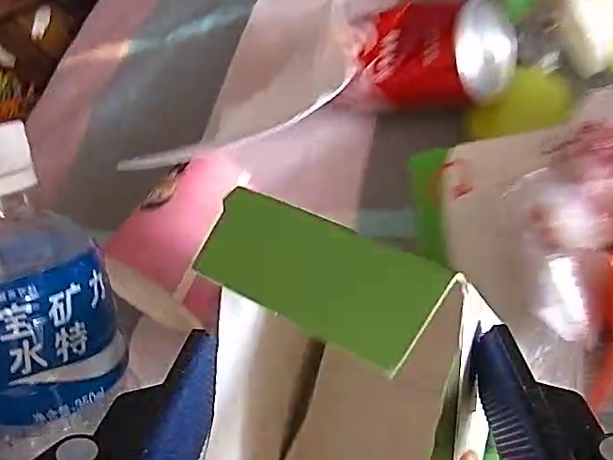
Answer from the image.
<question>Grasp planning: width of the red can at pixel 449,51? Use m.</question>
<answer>0.055 m</answer>
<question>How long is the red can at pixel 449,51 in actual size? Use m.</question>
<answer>0.084 m</answer>
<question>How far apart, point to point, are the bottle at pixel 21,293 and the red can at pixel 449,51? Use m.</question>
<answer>0.210 m</answer>
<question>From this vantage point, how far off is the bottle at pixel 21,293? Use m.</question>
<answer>0.145 m</answer>
